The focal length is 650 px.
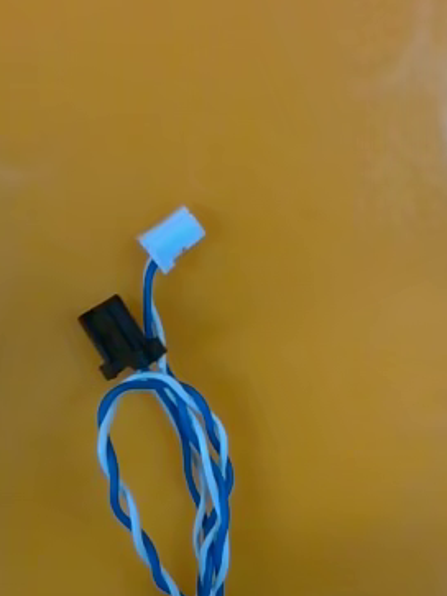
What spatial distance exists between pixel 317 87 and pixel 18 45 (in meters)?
0.042

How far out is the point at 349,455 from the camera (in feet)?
0.323

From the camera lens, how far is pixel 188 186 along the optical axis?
3.71 inches

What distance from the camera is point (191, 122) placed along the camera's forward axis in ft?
0.306

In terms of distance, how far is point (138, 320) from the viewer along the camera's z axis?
0.096m

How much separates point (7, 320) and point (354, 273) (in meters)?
0.052

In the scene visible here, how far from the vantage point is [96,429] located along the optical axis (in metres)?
0.098

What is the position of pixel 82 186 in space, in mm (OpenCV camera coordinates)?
(-20, -16, 94)

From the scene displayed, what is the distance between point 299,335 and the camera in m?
0.096

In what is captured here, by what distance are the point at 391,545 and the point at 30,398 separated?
61mm

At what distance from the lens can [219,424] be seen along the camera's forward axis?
0.097m

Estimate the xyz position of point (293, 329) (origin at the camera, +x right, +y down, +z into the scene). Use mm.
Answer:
(10, 5, 96)

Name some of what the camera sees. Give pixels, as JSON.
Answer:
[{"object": "cable", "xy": [181, 493]}]

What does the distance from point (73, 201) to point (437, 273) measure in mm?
54

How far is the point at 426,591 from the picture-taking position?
0.101 m
